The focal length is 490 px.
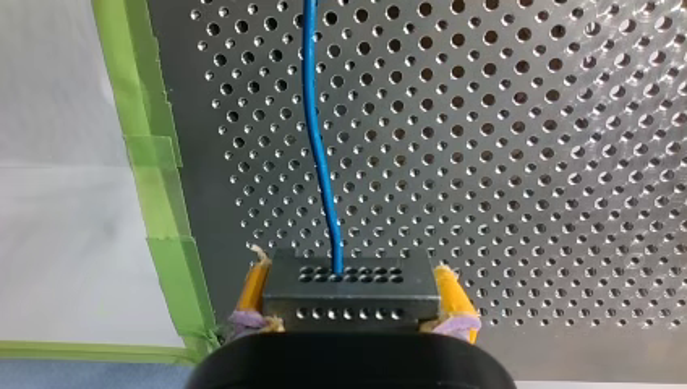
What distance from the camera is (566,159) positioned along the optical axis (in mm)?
341

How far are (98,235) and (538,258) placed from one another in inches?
14.68

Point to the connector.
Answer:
(349,295)

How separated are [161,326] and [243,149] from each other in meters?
0.218

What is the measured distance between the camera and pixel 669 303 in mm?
384

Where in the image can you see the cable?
(321, 146)

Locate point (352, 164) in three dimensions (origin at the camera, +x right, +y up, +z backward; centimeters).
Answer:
(0.5, 3.3, -36.4)

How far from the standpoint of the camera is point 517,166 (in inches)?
13.67

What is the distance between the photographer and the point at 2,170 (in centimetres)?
42.0

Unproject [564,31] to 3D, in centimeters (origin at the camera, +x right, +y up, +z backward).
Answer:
(13.5, 10.9, -30.3)

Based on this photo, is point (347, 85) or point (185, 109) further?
point (185, 109)

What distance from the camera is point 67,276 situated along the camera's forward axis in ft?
1.520

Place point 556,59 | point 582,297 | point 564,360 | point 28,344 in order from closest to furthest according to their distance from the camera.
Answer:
point 556,59 < point 582,297 < point 564,360 < point 28,344

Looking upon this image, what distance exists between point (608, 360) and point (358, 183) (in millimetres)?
265

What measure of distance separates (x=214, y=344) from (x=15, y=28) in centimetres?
31.1

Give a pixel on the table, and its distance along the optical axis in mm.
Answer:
[527,161], 345 mm

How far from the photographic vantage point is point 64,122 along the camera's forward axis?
38.6 cm

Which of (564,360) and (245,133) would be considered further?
(564,360)

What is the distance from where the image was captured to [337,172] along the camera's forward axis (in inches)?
14.72

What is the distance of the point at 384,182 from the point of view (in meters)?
0.368
